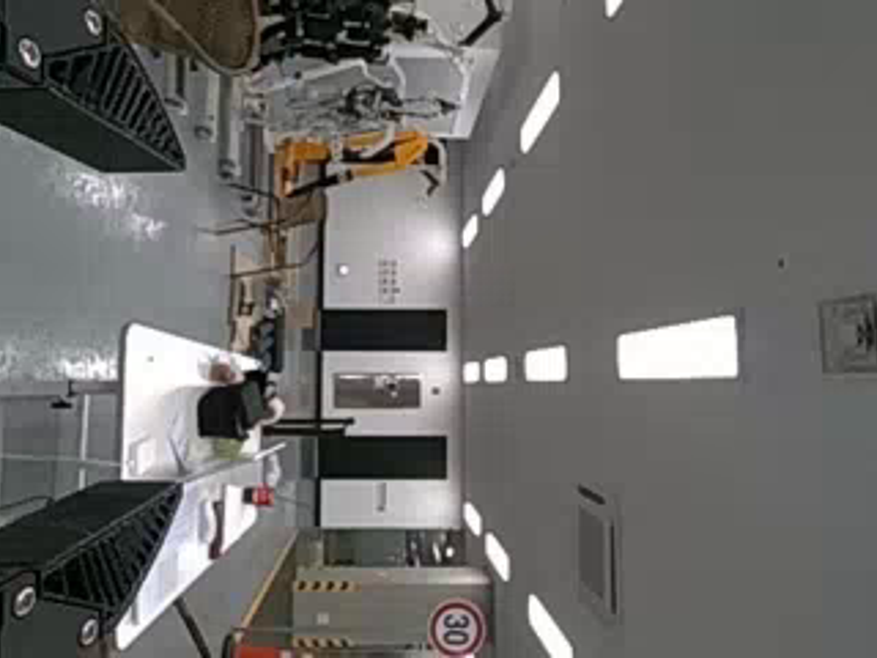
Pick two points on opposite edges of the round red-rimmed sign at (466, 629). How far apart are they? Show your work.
Real size ≈ 45.1 cm
Edges: (431, 629), (486, 629)
Apparent size = 486 - 431 = 55 px
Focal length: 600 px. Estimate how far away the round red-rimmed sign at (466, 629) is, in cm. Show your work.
Distance from the camera = focal length * real size / apparent size = 600 * 45.1 / 55 = 492.0 cm
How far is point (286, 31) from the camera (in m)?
2.97
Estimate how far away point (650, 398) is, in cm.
331.1
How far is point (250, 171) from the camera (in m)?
5.15
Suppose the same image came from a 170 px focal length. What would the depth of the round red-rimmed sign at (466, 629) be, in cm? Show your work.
Distance from the camera = focal length * real size / apparent size = 170 * 45.1 / 55 = 139.4 cm
